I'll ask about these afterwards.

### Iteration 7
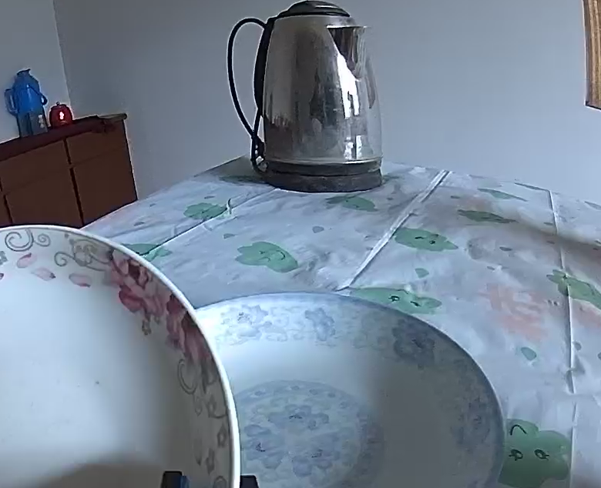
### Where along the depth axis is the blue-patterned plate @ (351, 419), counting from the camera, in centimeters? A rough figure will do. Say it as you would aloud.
Twenty-one centimetres

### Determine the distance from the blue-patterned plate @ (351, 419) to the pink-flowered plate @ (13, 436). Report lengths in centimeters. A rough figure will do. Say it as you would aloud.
Fifteen centimetres

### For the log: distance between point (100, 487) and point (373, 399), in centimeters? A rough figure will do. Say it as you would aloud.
Fourteen centimetres


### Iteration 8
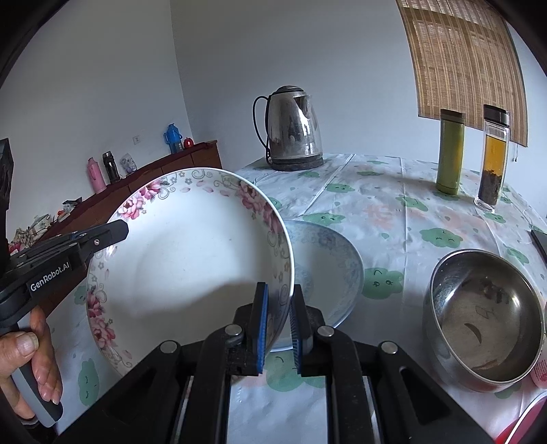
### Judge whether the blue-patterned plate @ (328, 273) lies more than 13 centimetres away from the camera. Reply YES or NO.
YES

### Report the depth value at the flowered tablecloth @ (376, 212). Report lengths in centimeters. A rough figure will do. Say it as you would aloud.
Thirty-two centimetres

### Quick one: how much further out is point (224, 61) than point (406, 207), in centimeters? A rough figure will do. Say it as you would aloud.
One hundred twenty-nine centimetres

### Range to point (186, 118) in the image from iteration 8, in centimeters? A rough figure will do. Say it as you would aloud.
Two hundred twenty-five centimetres


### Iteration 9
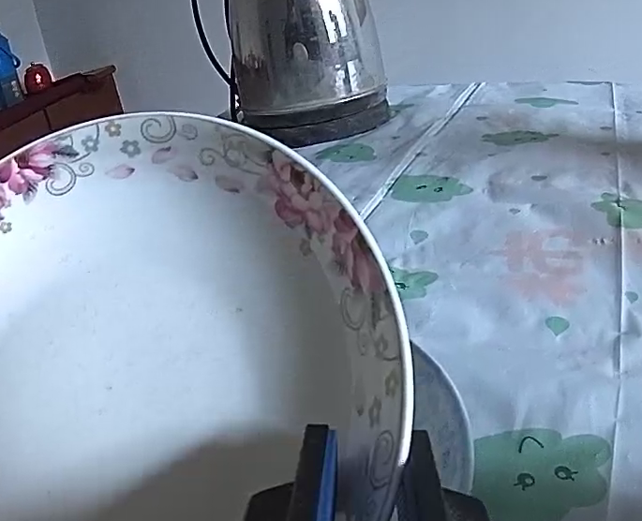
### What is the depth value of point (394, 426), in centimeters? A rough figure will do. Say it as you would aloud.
Eleven centimetres

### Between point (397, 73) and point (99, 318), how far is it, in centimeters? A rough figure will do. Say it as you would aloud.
One hundred seventy-nine centimetres

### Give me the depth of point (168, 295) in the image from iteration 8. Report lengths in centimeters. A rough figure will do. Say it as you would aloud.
Fifteen centimetres

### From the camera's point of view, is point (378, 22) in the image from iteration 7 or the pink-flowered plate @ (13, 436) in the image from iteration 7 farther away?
Point (378, 22) in the image from iteration 7

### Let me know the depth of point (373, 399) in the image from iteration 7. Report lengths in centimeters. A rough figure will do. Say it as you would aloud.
Twenty-two centimetres

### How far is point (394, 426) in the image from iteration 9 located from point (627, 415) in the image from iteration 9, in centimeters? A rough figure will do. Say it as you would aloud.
Thirteen centimetres

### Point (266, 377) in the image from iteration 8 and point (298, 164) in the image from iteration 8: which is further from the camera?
Point (298, 164) in the image from iteration 8

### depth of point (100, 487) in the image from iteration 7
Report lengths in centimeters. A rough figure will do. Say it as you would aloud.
Twelve centimetres

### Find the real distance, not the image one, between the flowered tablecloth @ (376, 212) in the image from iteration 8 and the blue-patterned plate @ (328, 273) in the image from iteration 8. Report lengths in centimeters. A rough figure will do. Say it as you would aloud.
Seventeen centimetres

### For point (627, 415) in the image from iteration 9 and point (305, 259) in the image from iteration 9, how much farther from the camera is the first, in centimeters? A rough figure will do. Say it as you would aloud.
Four centimetres

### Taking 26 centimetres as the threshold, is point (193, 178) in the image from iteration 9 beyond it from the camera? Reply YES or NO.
NO

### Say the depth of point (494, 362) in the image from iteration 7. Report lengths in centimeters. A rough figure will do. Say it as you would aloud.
Twenty-six centimetres

